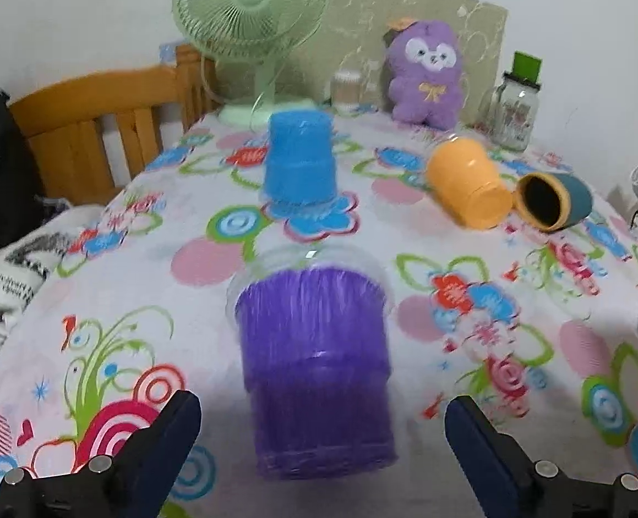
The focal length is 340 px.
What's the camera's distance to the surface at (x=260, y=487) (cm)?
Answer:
12.2 cm
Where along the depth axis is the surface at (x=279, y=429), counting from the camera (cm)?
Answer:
10.1 cm
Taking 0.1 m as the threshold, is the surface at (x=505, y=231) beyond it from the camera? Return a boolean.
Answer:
true
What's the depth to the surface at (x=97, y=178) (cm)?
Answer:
70.9 cm
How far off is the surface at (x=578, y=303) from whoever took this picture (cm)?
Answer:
22.3 cm
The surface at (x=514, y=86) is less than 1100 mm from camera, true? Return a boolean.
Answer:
true
